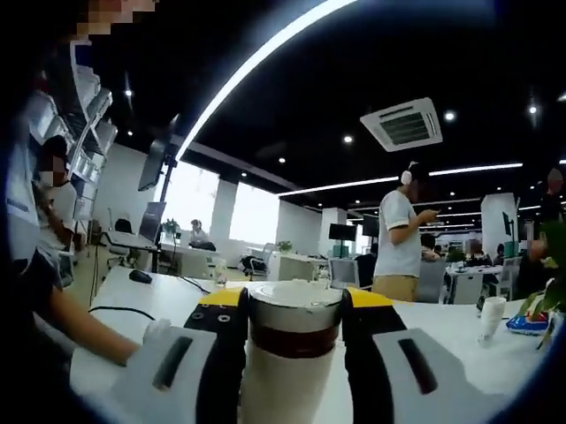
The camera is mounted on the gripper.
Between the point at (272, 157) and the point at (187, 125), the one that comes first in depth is the point at (187, 125).
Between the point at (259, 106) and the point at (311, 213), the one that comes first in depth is the point at (259, 106).
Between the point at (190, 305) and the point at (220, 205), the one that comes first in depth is the point at (190, 305).
